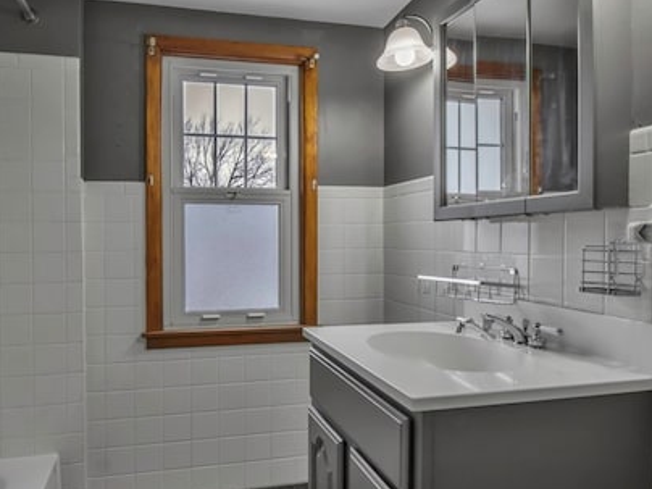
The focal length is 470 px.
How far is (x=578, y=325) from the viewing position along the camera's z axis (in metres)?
1.39

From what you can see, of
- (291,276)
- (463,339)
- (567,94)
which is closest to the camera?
(567,94)

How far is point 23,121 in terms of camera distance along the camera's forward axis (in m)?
1.79

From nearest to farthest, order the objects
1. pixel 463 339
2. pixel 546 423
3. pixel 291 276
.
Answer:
pixel 546 423
pixel 463 339
pixel 291 276

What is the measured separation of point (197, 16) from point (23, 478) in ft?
6.90

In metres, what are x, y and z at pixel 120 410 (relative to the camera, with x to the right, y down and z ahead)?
(-0.93, 0.76, 2.00)

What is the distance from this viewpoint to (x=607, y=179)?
1.26 metres

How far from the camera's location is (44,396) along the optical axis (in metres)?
1.82

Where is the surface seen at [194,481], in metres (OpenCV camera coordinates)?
(-0.62, 1.12, 2.12)

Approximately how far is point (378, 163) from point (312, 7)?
2.66 feet

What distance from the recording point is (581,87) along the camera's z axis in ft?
4.23

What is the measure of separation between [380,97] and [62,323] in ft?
6.18

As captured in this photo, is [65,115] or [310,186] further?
[310,186]

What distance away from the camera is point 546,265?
1509 mm

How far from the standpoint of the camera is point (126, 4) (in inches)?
81.0

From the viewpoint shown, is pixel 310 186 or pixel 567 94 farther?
pixel 310 186

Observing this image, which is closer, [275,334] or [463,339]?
[463,339]

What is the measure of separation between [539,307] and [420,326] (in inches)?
15.6

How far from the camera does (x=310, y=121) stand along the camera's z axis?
2.35 meters

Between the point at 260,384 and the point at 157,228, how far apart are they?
90 cm

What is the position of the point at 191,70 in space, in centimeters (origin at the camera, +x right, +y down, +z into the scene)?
(-65, -83, 221)

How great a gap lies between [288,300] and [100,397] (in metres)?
0.99

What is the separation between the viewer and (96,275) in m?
1.97
